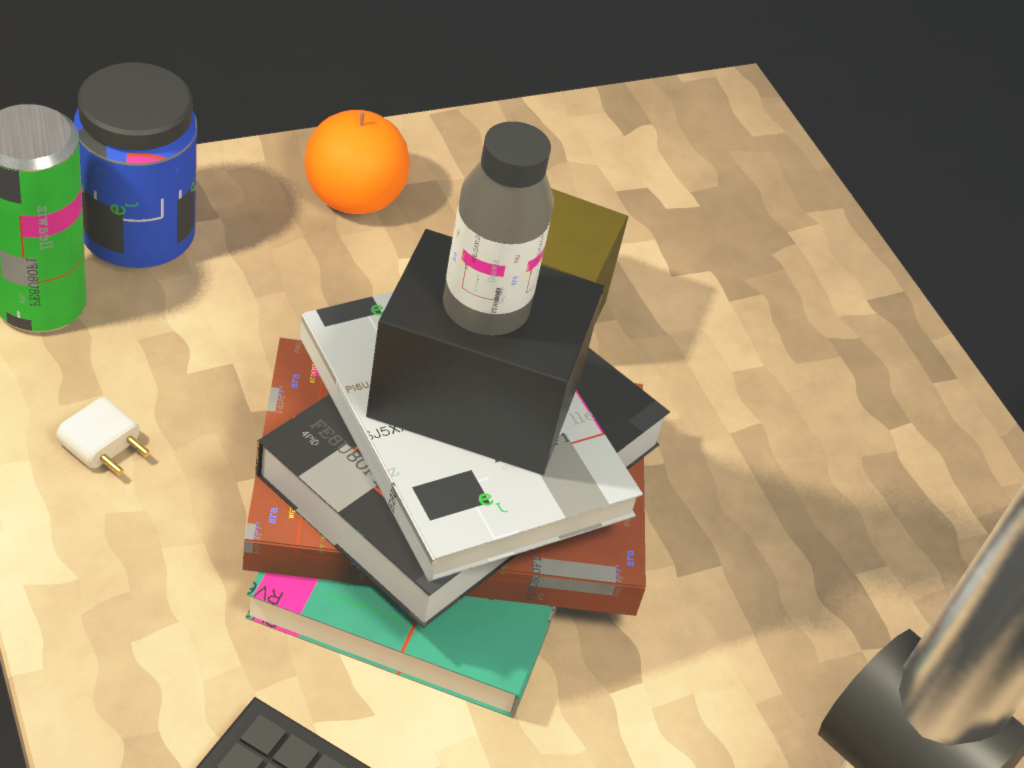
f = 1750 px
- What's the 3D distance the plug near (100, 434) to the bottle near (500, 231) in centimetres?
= 29.4
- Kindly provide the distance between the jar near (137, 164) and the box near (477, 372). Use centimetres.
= 27.9
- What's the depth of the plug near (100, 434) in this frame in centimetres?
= 95.9
